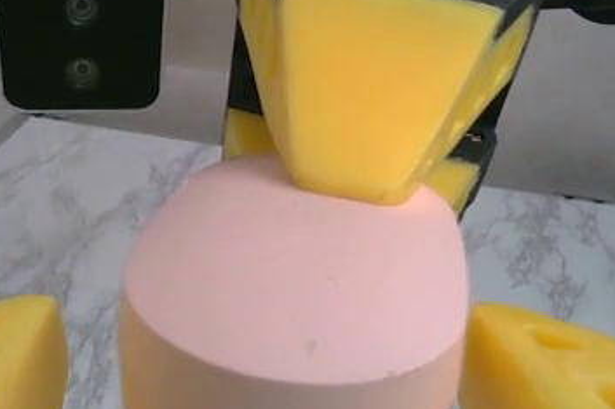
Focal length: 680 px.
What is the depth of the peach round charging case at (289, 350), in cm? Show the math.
Actual span ≈ 3.6 cm
Opposite edges: (119, 326), (458, 375)
Apparent span = √((458 - 119)² + (375 - 326)²) = 343 px
Distance from the camera = focal length × actual span / apparent span = 680 × 3.6 / 343 = 7.1 cm
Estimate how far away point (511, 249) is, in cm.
62.7
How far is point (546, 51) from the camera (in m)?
0.688
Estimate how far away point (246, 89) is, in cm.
15.6
